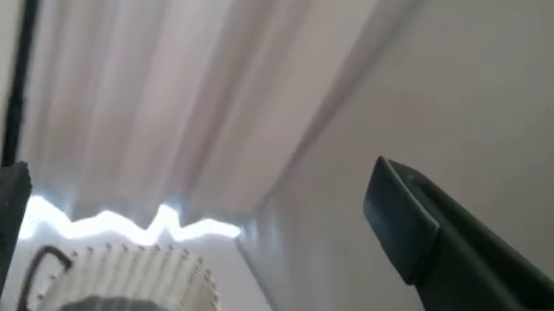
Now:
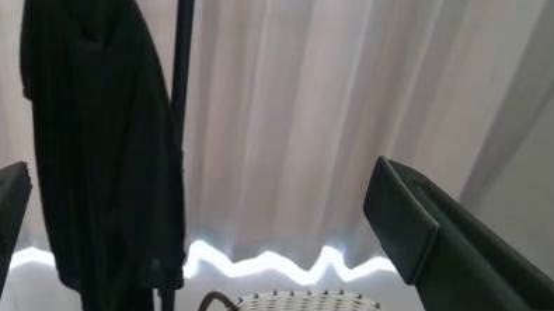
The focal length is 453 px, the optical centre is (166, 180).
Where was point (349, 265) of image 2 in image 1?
[182, 224]
